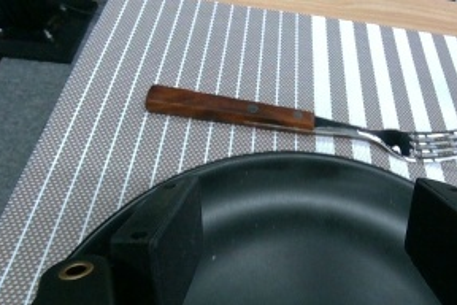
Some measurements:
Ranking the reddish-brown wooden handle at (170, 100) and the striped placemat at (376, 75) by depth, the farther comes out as the striped placemat.
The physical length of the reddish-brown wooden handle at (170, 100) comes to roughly 0.10 metres.
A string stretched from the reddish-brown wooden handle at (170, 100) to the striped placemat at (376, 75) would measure 0.15 metres.
